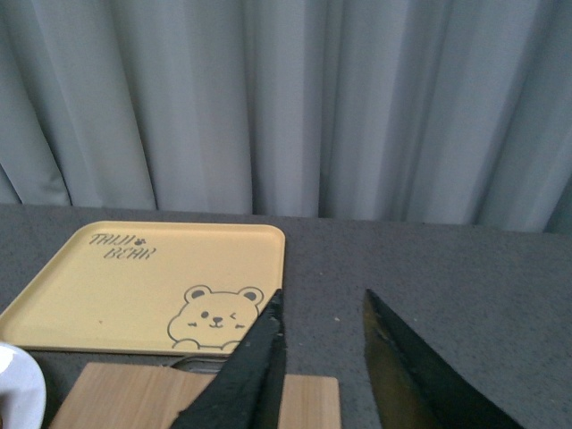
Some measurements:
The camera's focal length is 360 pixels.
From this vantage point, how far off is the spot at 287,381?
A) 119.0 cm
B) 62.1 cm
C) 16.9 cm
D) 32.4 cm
D) 32.4 cm
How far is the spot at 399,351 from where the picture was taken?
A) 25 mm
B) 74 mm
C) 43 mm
B) 74 mm
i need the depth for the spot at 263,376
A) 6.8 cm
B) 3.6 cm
A) 6.8 cm
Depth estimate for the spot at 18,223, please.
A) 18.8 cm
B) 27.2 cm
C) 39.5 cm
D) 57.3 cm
D) 57.3 cm
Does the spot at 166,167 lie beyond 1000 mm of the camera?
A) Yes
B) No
B) No
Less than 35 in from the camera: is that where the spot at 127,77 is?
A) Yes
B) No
A) Yes
